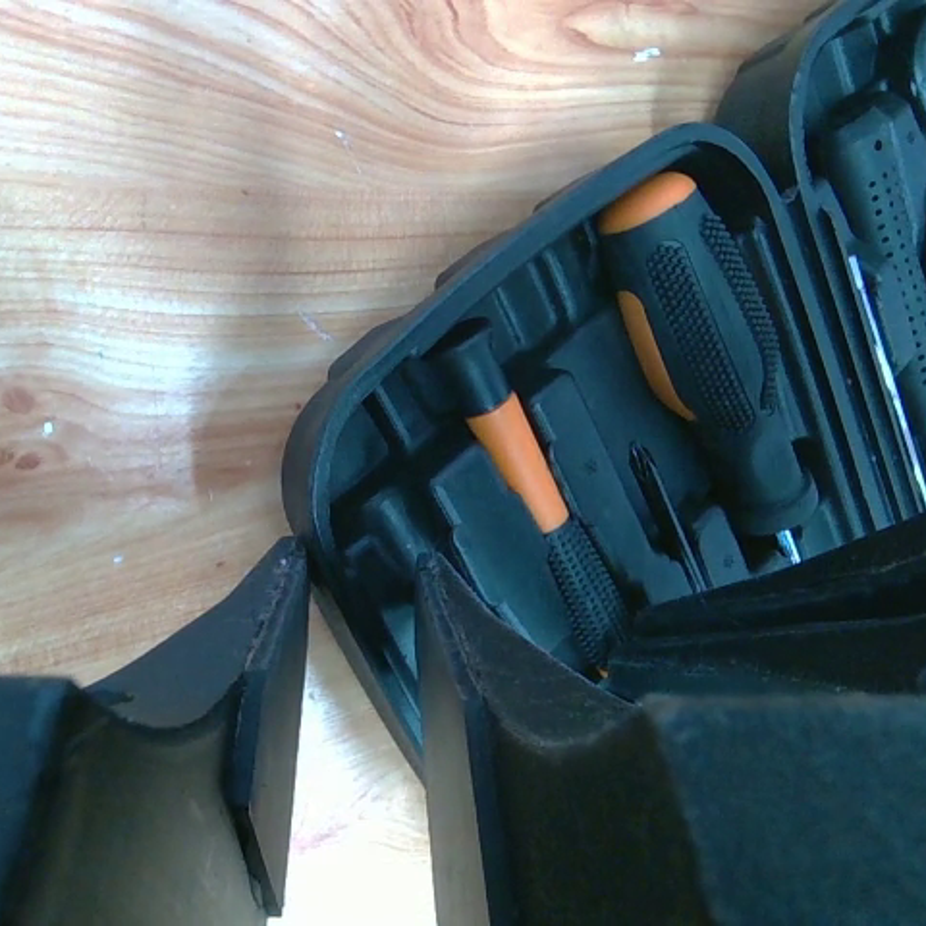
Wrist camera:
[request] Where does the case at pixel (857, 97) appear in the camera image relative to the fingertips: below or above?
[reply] above
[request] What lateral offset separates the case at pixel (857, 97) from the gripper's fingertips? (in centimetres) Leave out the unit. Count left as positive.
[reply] -14.4
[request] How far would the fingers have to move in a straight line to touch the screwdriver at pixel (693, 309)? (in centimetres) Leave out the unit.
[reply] 9.4
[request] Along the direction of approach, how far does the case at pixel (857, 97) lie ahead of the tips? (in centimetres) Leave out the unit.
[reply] 14.9
